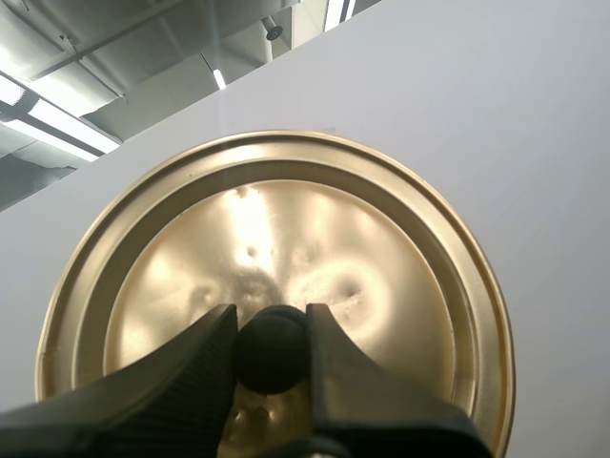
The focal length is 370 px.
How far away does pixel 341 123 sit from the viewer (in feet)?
1.06

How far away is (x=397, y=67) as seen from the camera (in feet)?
1.10

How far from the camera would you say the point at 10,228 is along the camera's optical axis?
0.29 m

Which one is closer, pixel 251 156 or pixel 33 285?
pixel 251 156

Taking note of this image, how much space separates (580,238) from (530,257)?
0.166 ft

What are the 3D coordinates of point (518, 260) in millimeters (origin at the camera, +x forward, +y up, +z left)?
(320, -32, -181)

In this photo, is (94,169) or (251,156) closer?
(251,156)

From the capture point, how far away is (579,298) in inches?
12.65

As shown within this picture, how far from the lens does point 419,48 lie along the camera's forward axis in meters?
0.34

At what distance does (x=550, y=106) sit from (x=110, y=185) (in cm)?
39.3

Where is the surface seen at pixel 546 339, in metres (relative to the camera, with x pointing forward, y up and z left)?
(0.317, -0.099, -0.204)

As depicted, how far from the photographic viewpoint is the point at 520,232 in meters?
0.32

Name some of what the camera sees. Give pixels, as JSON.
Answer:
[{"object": "lid", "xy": [372, 278]}, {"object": "black knob", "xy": [271, 352]}]

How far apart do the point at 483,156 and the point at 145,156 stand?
0.957ft

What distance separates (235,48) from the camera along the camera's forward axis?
1.19 meters

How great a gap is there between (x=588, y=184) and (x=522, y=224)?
7.3 cm

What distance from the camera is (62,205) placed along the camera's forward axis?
302mm

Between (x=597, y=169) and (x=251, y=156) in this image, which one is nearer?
(x=251, y=156)
